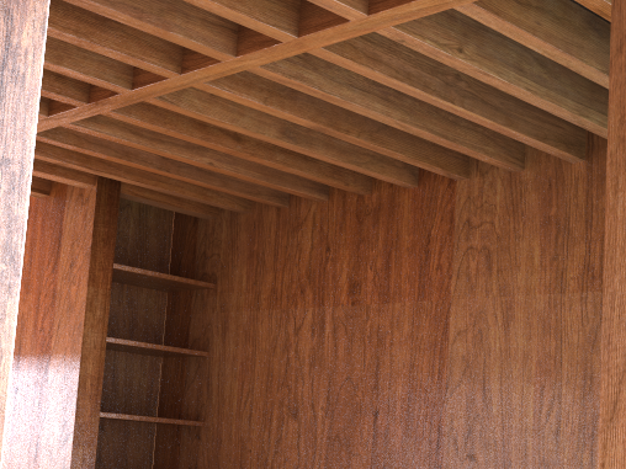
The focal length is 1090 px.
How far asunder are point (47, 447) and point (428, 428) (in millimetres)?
1924

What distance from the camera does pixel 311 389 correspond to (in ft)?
17.5

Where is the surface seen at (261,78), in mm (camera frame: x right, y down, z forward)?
(-190, -573, 4049)

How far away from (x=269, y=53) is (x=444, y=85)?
2.33 feet

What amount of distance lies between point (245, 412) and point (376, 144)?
182 cm

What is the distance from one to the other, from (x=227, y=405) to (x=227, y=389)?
85 millimetres

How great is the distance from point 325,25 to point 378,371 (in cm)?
218

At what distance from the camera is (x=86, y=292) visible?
5.36 m

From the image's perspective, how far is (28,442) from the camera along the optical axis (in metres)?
5.48

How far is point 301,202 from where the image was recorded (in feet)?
18.5

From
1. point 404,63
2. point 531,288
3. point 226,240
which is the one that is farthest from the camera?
point 226,240

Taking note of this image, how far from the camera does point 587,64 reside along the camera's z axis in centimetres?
349

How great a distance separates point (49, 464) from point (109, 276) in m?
0.99

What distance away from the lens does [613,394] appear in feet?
8.04

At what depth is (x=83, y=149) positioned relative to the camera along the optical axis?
4793mm

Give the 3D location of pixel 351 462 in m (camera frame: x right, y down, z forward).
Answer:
(0.18, 1.06, 5.08)

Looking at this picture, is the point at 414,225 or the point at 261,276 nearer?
the point at 414,225

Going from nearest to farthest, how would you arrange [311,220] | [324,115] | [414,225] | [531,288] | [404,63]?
1. [404,63]
2. [324,115]
3. [531,288]
4. [414,225]
5. [311,220]

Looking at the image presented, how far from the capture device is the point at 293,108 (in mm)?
4161

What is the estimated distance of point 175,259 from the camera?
20.6ft

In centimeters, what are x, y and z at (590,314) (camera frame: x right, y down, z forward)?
(108, 32, 440)

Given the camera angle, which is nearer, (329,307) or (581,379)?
(581,379)

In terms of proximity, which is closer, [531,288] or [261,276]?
[531,288]
